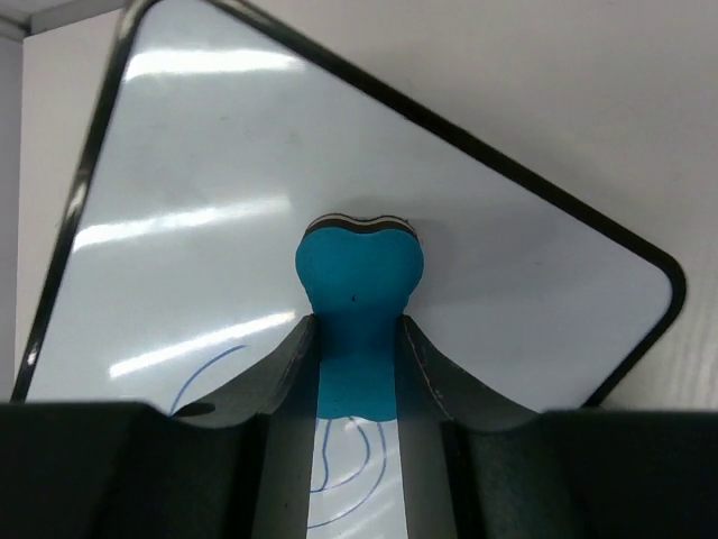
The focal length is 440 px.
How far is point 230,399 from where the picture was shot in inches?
3.09

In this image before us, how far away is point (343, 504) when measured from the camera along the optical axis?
0.667 ft

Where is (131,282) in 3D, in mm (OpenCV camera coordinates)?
(-82, 2, 156)

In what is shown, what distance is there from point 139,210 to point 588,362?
17.7cm

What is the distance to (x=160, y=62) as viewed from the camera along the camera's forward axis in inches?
5.05

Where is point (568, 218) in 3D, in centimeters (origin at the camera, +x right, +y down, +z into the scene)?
(7.2, -2.0, 15.1)

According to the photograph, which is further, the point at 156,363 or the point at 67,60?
the point at 67,60

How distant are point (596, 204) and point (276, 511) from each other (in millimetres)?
192

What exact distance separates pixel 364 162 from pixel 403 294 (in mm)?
45

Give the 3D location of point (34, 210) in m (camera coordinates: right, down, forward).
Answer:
(-0.386, -0.077, 0.512)

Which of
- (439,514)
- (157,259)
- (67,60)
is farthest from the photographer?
(67,60)

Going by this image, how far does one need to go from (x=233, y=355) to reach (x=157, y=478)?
5.40 inches

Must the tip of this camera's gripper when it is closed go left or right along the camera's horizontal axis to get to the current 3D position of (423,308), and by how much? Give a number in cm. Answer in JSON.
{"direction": "right", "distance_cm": 2.5}

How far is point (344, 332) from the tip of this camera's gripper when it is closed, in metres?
0.006

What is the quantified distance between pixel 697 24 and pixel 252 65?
0.183m

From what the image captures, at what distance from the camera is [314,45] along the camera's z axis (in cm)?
12.8

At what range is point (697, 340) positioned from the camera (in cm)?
18.4

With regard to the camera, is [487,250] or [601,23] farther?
[601,23]

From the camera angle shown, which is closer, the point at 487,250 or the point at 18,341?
the point at 487,250

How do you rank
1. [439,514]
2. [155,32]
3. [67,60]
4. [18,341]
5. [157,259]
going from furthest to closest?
[18,341] → [67,60] → [157,259] → [155,32] → [439,514]

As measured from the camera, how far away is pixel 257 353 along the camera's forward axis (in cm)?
17.0

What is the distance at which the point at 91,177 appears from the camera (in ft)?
0.459

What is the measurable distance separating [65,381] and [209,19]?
144mm

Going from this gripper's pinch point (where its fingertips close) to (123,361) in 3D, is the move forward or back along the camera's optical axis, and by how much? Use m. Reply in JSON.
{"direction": "forward", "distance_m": 0.020}

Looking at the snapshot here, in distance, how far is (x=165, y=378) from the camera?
0.570 feet

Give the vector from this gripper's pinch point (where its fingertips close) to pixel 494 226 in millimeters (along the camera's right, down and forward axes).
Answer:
(48, -35, 2)

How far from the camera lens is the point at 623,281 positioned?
160 mm
